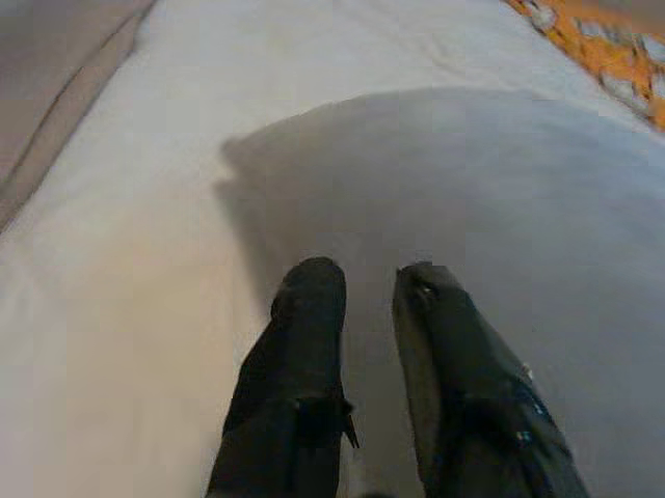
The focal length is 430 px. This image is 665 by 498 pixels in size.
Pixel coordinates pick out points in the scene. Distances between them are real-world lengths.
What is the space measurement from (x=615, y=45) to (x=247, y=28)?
0.74 meters

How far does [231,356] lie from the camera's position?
0.25m

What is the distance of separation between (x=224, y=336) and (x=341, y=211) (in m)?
0.11

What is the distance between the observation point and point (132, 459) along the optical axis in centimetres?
20.7

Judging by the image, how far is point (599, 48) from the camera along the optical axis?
0.82m

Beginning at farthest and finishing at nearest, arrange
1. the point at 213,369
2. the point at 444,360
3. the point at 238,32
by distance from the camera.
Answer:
the point at 238,32 > the point at 213,369 > the point at 444,360

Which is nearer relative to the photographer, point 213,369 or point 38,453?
point 38,453

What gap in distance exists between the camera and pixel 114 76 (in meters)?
0.43

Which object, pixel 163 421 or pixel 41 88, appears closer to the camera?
pixel 163 421

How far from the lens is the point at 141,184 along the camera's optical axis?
334 millimetres

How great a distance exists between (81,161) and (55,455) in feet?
0.75

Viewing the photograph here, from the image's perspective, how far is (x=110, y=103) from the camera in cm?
39.9

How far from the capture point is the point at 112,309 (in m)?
0.26

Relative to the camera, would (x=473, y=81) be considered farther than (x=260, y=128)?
Yes

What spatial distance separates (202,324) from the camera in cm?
26.2

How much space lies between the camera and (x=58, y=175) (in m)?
0.32

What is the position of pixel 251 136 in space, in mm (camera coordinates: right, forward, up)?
(-79, 407, 109)

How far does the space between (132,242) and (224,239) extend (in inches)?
2.42

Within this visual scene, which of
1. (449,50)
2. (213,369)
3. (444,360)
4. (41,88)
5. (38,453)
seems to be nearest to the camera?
(444,360)

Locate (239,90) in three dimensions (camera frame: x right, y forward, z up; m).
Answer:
(-0.104, 0.464, 0.175)

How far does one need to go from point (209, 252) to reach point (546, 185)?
21.4cm

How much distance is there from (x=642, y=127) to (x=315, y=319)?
0.78 meters

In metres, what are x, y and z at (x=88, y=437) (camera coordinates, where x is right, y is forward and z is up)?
(-0.120, 0.209, -0.090)
